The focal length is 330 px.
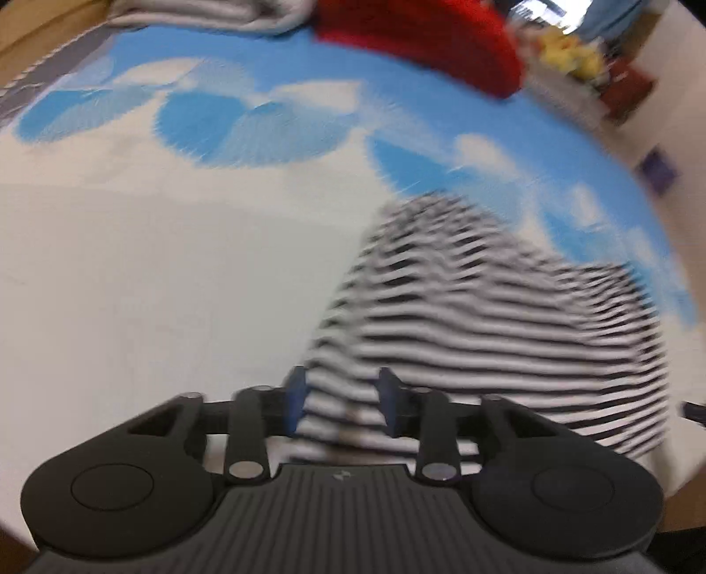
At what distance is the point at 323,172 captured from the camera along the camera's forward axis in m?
0.358

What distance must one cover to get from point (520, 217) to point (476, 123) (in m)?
0.273

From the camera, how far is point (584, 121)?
1078mm

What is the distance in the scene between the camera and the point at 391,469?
61 mm

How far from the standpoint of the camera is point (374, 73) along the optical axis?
22.01 inches

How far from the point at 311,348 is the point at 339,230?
0.127 m

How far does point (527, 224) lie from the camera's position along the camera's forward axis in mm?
441

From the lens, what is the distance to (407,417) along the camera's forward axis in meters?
0.095

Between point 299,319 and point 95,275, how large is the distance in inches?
7.38

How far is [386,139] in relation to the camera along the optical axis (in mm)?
432

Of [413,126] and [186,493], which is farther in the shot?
[413,126]

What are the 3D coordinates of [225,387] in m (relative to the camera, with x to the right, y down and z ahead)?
(-0.087, 0.067, 0.220)

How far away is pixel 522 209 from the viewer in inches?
18.03

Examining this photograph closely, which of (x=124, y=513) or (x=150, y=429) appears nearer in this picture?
(x=124, y=513)

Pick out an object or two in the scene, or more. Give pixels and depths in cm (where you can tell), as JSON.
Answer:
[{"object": "black-and-white striped garment", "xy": [477, 318]}, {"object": "folded red cloth", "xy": [423, 39], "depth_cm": 60.9}, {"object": "grey-white folded cloth", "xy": [207, 13]}]

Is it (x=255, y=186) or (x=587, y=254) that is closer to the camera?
(x=255, y=186)

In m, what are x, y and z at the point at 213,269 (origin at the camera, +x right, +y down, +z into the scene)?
(-0.112, -0.022, 0.262)

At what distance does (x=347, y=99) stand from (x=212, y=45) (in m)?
0.340
